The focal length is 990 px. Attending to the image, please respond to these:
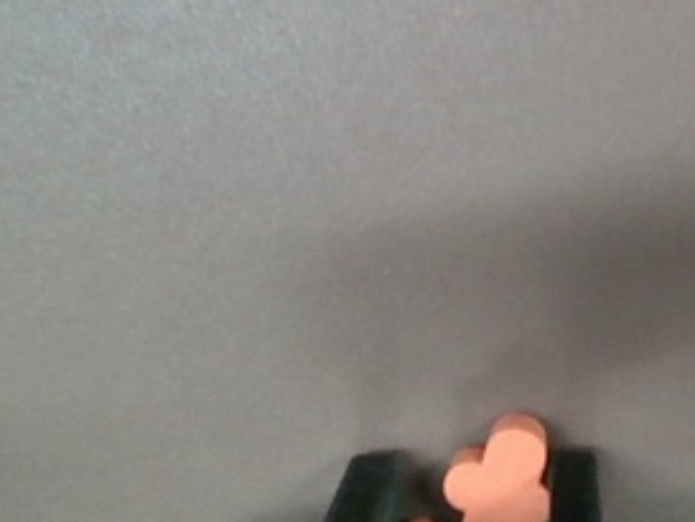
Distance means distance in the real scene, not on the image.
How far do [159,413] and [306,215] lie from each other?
0.041 m

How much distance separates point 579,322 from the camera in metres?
0.156

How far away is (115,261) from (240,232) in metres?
0.021

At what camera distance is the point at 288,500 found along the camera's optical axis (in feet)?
0.557

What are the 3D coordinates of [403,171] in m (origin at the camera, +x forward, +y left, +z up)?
(0.158, -0.009, 0.014)

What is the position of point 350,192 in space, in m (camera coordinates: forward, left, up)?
(0.160, -0.001, 0.011)

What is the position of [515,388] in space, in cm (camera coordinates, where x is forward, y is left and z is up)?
(15.9, -2.7, -2.0)

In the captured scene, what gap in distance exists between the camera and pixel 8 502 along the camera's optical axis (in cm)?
17.9

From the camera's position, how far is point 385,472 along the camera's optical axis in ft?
0.521

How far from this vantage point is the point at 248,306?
0.546ft

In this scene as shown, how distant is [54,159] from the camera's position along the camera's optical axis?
169 mm

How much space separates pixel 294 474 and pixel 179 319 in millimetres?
31

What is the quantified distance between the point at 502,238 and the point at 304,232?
0.032 m

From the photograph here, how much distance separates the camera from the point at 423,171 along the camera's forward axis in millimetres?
157

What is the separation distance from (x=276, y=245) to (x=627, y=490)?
0.069m

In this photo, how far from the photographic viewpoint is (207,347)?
0.554 ft

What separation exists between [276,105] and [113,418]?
0.058m

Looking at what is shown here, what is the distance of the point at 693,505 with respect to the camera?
6.16 inches
